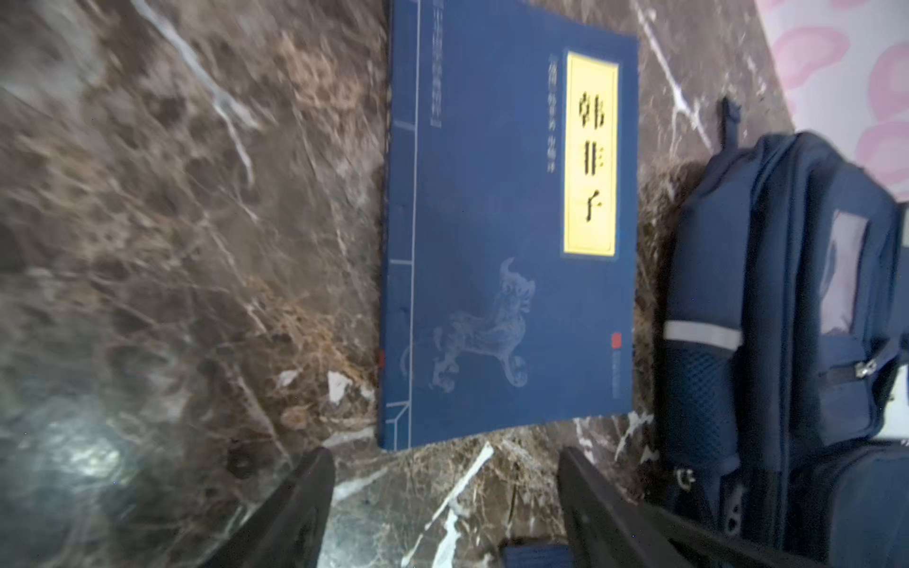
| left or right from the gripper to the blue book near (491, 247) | right |
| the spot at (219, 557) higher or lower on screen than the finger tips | lower |
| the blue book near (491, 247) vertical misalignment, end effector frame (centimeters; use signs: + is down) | -3.8 |
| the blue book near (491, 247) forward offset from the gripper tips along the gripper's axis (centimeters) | 7.1 |
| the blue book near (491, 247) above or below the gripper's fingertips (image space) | above |
